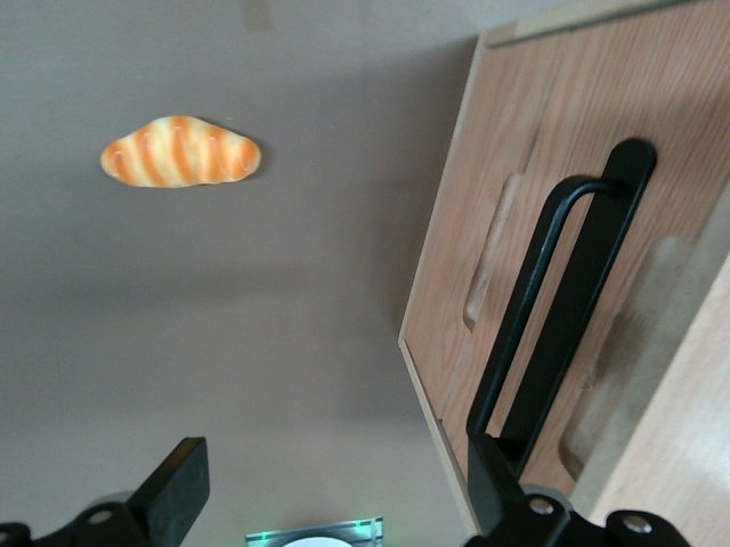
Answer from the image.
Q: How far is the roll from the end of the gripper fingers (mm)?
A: About 317 millimetres.
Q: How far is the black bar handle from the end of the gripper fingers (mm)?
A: About 146 millimetres.
